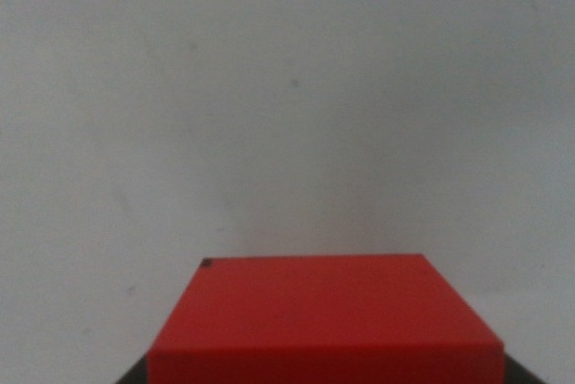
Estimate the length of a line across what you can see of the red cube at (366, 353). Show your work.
Actual span ≈ 5.8 cm
Edges: (148, 353), (502, 353)
Span in pixels = 502 - 148 = 354 px
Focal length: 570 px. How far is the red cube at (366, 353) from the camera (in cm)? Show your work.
Depth = focal length · actual span / span in pixels = 570 · 5.8 / 354 = 9.3 cm
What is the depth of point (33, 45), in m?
0.153
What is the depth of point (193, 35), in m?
0.156
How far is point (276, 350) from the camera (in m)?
0.091
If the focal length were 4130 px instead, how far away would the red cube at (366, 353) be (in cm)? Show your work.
Depth = focal length · actual span / span in pixels = 4130 · 5.8 / 354 = 67.7 cm
